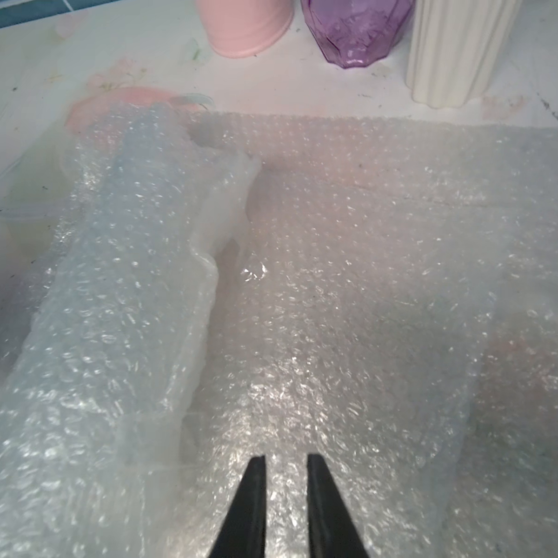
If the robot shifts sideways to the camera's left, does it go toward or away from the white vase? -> away from
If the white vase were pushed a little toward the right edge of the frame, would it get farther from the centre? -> yes
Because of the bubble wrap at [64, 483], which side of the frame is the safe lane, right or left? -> right
